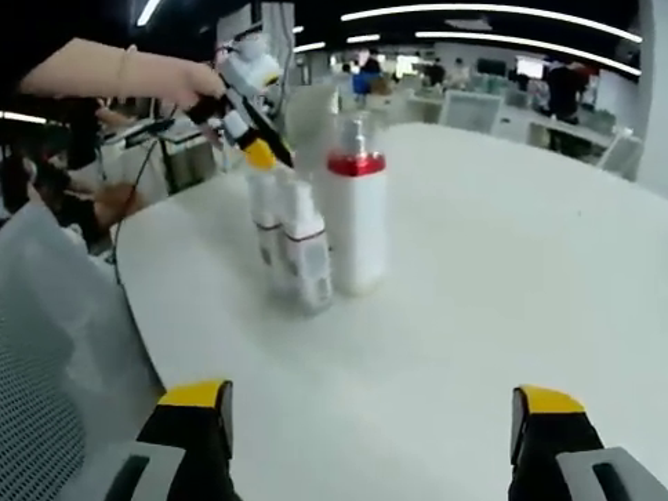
Tell me if pixel (x=127, y=297) is nearer to the camera than 50 cm. Write 1 for yes and 0 for no.
1
Is pixel (x=261, y=414) or is the round white table @ (x=483, y=323) the farther one from the camera? Reply in plain English.
It's the round white table @ (x=483, y=323).
Find the depth of the tall white pump bottle @ (x=356, y=220). I need it in centimeters. Reply in plain English.
Its depth is about 22.4 cm.
Can you tell how far pixel (x=351, y=286) is from the camera, in centimeters? Reply in plain English.
Somewhere near 26.1 cm.
what's the real distance the round white table @ (x=483, y=323) to the tall white pump bottle @ (x=356, y=220)
I need it in centimeters. Reply in plain English.
approx 14.2 cm
Which of these is closer to the viewer: pixel (x=425, y=11) or pixel (x=200, y=249)? Reply in plain English.
pixel (x=200, y=249)
Pixel (x=262, y=374) and pixel (x=286, y=452): which is further from the camera? Reply in plain English.
Pixel (x=262, y=374), it's more distant.
